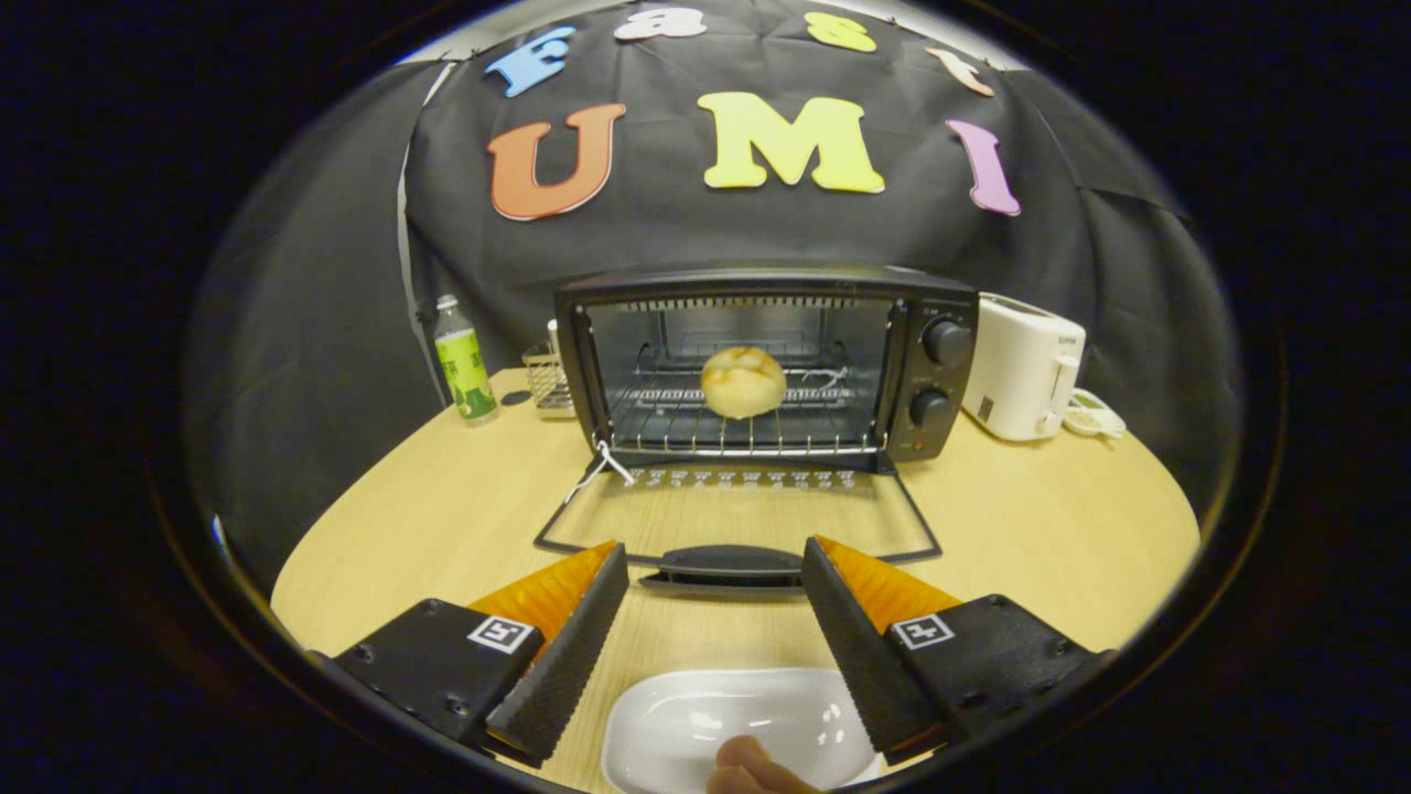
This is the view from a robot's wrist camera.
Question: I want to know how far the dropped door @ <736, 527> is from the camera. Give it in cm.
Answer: 25.8 cm

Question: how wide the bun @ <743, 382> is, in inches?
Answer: 2.6 in

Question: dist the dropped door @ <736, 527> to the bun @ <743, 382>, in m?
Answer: 0.125 m

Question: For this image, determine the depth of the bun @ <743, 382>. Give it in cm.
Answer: 26.4 cm

